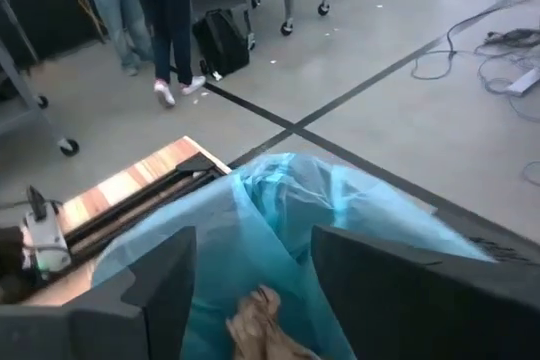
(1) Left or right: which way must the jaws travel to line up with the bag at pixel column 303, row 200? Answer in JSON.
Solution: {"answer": "right"}
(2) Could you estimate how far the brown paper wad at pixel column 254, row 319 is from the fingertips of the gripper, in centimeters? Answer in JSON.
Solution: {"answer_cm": 18.3}
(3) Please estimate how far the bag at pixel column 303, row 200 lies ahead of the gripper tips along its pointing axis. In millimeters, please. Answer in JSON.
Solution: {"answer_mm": 119}
